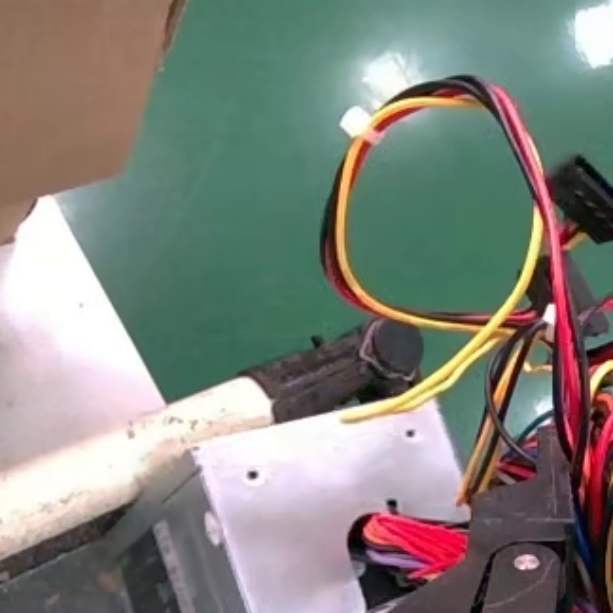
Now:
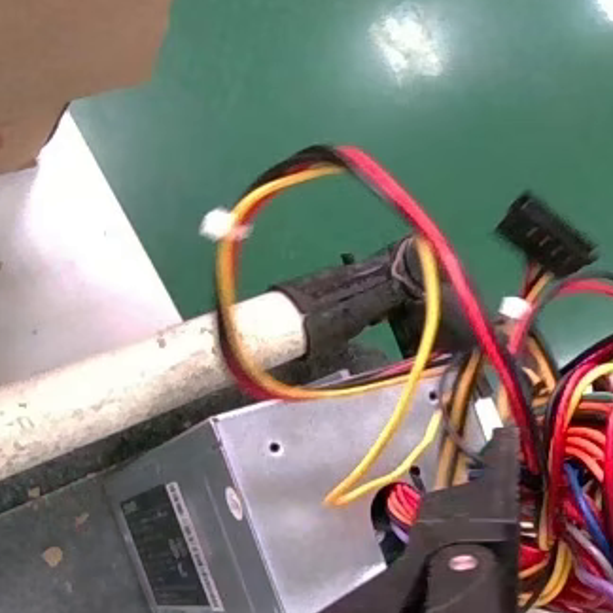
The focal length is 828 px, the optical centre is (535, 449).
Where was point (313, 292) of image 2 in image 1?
[281, 376]
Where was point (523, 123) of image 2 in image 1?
[503, 169]
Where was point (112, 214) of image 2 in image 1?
[88, 287]
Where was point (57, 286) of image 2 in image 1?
[33, 359]
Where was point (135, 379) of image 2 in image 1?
[103, 471]
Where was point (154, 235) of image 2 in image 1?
[135, 283]
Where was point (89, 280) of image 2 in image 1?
[65, 353]
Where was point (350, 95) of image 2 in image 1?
[332, 143]
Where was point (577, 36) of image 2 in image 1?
[557, 87]
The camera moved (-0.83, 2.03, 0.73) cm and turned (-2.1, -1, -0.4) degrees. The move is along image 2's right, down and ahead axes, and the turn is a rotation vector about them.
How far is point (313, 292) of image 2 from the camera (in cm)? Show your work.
Match in image 1: (281, 376)
Lens distortion: small
With the camera's turn undone = (281, 376) rotated by (2.1, 1, 0.4) degrees = (296, 344)
Shift in y = 344 − 292 = 52 px
Pixels from centre = 344 − 449 = -105 px
Depth = (focal length × move down − pixels from centre × move ahead) ÷ shift = (828 × 2.03 − (-105) × 0.73) ÷ 52 = (1680.84 − (-76.65)) ÷ 52 = 1757.49 ÷ 52 = 33.8 cm
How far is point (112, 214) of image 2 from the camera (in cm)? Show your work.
Match in image 1: (88, 287)
Lens distortion: small
With the camera's turn undone = (88, 287) rotated by (2.1, 1, 0.4) degrees = (104, 254)
Shift in y = 254 − 214 = 40 px
Pixels from centre = 254 − 449 = -195 px
Depth = (focal length × move down − pixels from centre × move ahead) ÷ shift = (828 × 2.03 − (-195) × 0.73) ÷ 40 = (1680.84 − (-142.35)) ÷ 40 = 1823.19 ÷ 40 = 45.6 cm
